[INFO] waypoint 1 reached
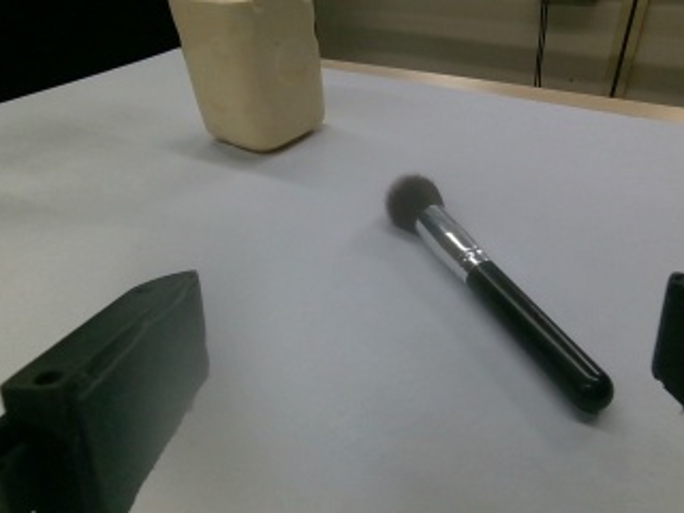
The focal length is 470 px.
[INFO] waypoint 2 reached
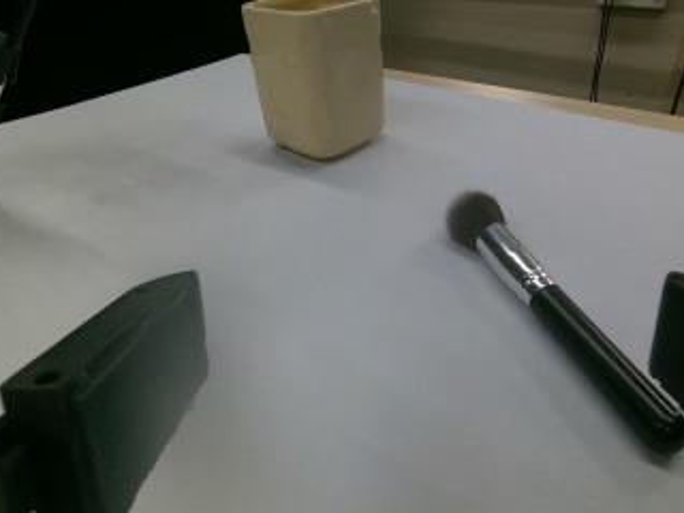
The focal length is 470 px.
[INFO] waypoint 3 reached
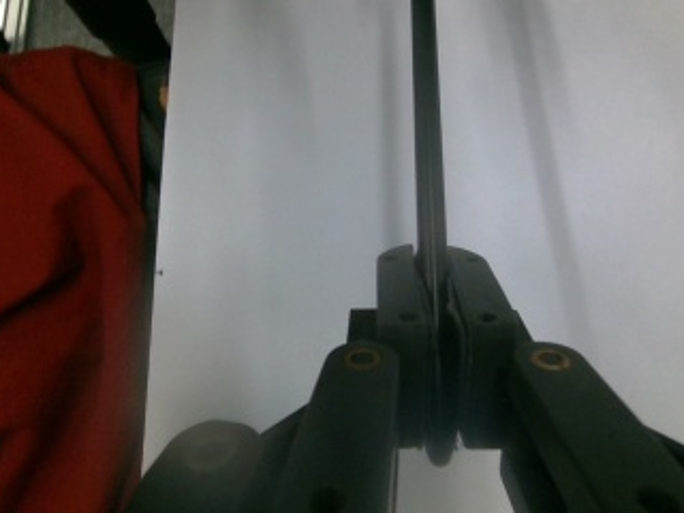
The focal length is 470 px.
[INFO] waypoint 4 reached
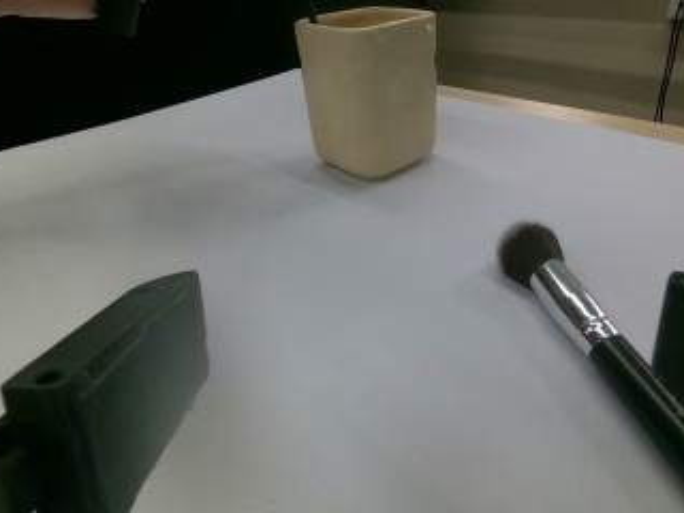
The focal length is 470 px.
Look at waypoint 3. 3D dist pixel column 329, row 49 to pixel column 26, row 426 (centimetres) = 20.4
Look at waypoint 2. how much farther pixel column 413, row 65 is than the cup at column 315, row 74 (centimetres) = 134.1
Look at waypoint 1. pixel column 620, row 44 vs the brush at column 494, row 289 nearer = brush at column 494, row 289
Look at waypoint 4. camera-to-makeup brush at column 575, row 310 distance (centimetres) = 19.2
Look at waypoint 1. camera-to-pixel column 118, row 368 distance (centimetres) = 6.7
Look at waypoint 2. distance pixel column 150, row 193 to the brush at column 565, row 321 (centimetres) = 29.7
